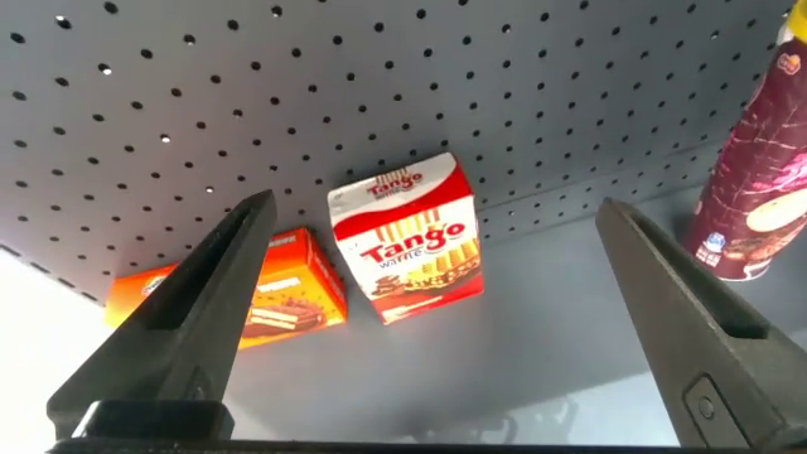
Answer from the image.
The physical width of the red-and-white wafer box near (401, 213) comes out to 9.7cm.
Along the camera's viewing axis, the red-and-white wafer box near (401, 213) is 28.2cm out.
